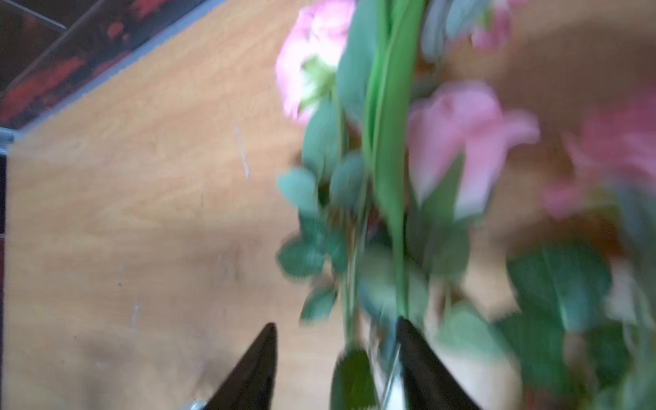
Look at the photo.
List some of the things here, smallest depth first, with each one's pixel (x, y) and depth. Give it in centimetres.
pink rose: [469, 117], 9.7 cm
pink rose: [320, 30], 11.4 cm
pink rose: [492, 31], 13.2 cm

